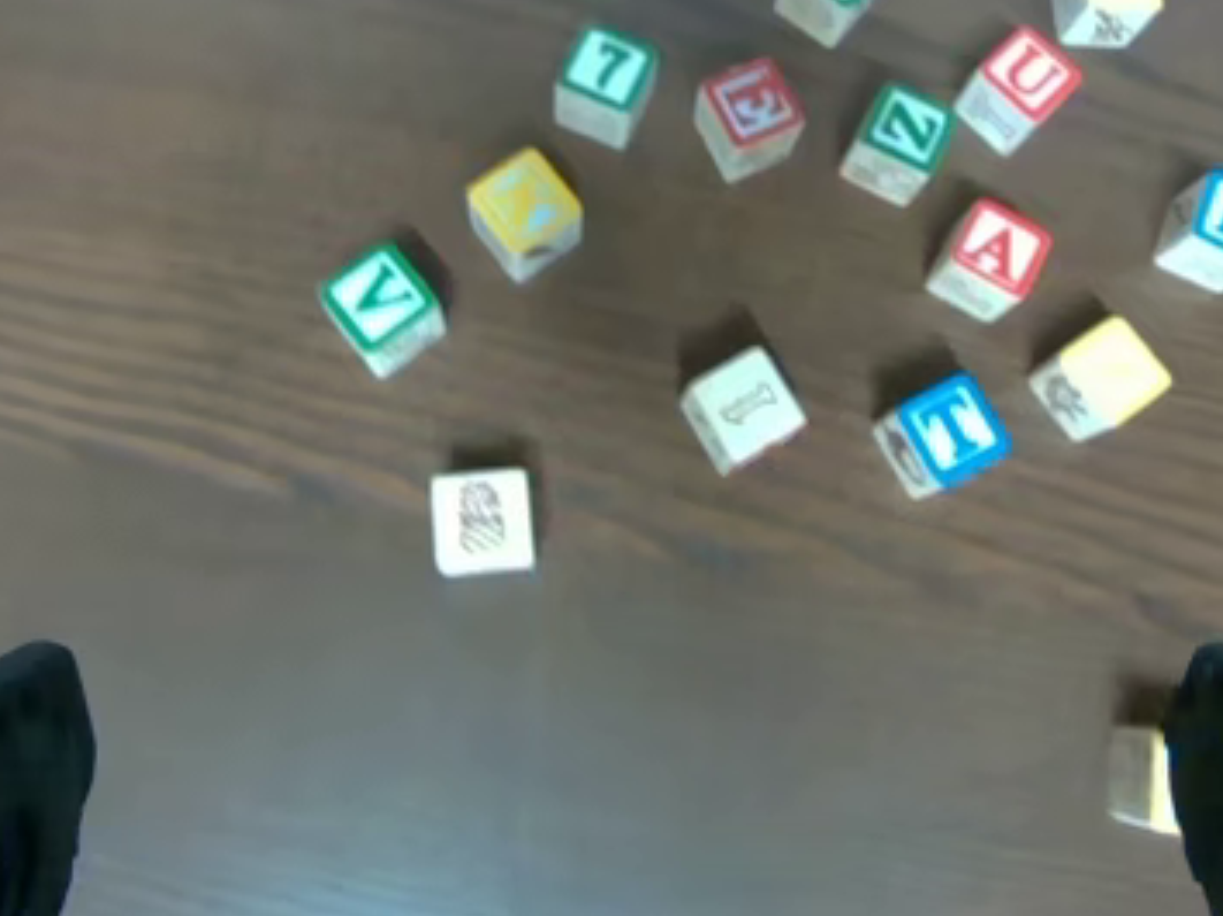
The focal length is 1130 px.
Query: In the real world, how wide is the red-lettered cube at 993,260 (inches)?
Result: 1.3
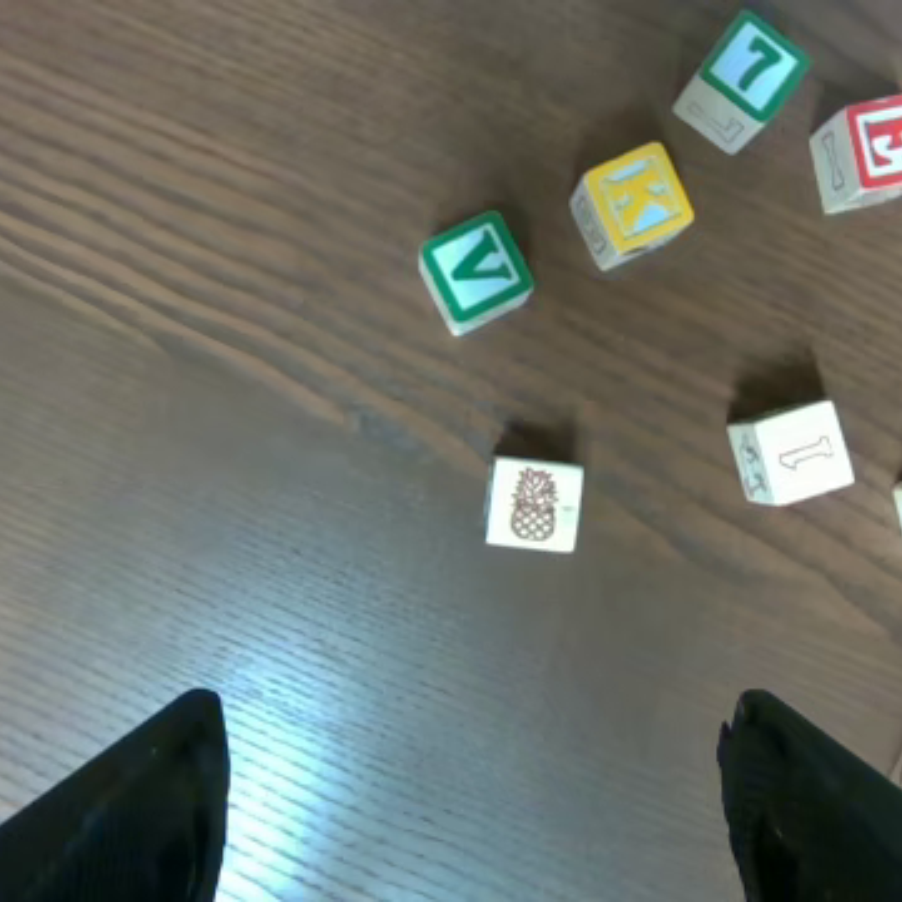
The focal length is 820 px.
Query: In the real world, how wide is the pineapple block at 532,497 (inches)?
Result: 1.2
